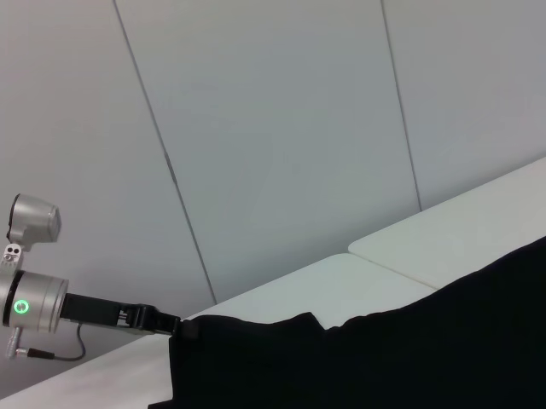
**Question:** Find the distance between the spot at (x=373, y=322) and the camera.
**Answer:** Approximately 565 mm.

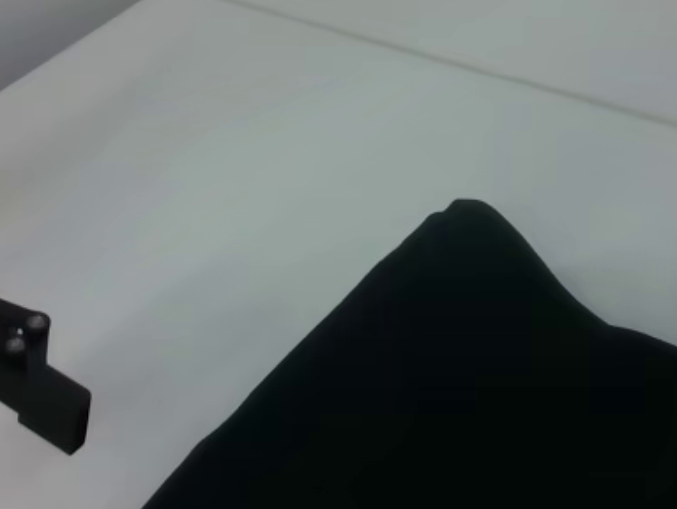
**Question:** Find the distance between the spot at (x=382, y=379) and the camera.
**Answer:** Approximately 397 mm.

